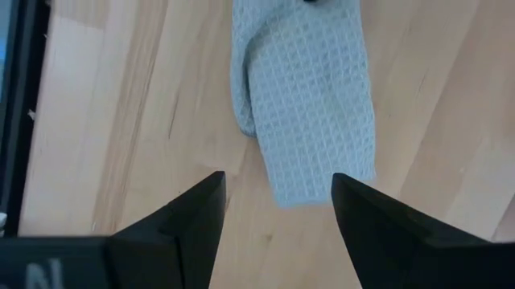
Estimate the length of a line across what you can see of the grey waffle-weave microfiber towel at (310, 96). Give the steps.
True size ≈ 10.5 cm
Edges: (234, 106), (369, 90)
Size in the image = sqrt((369 - 234)^2 + (106 - 90)^2) = 136 px
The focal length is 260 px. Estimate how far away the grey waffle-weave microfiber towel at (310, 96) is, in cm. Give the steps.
Distance = focal length * true size / size in the image = 260 * 10.5 / 136 = 20.1 cm
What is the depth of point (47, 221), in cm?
25.0
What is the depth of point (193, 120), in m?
0.224
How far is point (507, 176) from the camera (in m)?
0.219
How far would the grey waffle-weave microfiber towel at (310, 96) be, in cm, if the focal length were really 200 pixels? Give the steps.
Distance = focal length * true size / size in the image = 200 * 10.5 / 136 = 15.4 cm
